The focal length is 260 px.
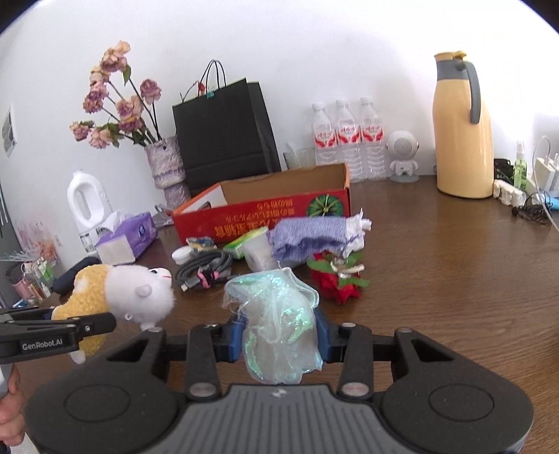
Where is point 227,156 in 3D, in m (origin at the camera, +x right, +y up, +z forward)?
(-0.140, 0.250, 0.644)

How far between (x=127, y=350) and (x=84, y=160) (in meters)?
1.284

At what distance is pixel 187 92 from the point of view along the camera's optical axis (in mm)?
625

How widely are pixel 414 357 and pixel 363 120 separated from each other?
648 millimetres

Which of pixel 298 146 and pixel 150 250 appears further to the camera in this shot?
pixel 298 146

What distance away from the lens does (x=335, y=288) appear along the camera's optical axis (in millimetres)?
247

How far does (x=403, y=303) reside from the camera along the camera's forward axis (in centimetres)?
23.7

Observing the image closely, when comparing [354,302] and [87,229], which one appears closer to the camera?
[354,302]

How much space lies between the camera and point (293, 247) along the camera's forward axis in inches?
11.18

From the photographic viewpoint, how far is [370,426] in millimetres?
42

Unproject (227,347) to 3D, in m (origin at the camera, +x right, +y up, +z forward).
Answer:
(-0.020, -0.036, 0.091)

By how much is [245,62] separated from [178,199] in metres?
0.467

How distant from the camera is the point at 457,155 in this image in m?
0.408

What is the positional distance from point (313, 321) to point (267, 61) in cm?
73.4

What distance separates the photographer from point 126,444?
0.108 ft

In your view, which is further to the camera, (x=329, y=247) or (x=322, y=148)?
(x=322, y=148)

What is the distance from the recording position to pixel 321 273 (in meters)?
0.249

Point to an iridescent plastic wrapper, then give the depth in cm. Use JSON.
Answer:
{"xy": [276, 321], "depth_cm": 12.1}
